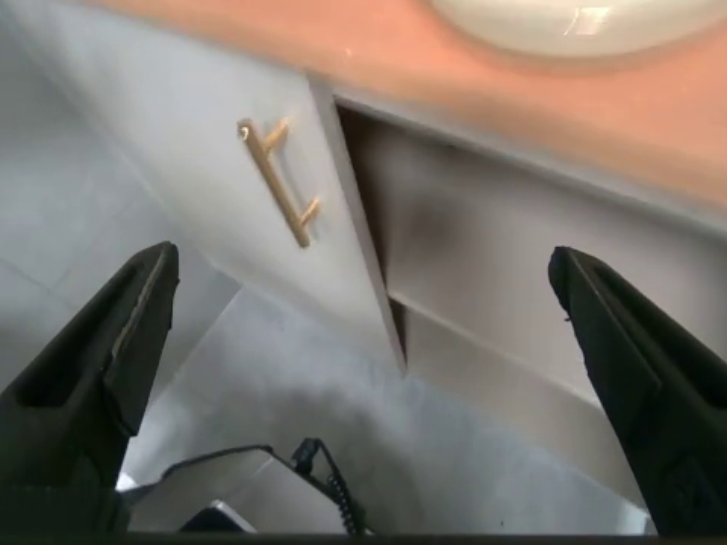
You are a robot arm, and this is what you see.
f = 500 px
**Question:** Is the point at x=694, y=256 more than 30 centimetres from where the picture was taken?
**Answer:** yes

**Question:** Is the point at x=49, y=215 more than 100 centimetres from where the picture was taken?
**Answer:** no

**Question:** Is the point at x=485, y=97 more than 35 centimetres from where the picture was taken?
**Answer:** no

**Question:** Is the point at x=427, y=58 more than 51 centimetres from where the picture was taken?
**Answer:** no

**Question:** Is the point at x=282, y=238 more than 100 centimetres from where the picture was taken?
**Answer:** no

**Question:** Is the point at x=26, y=208 more than 100 centimetres from where the picture was taken?
**Answer:** no

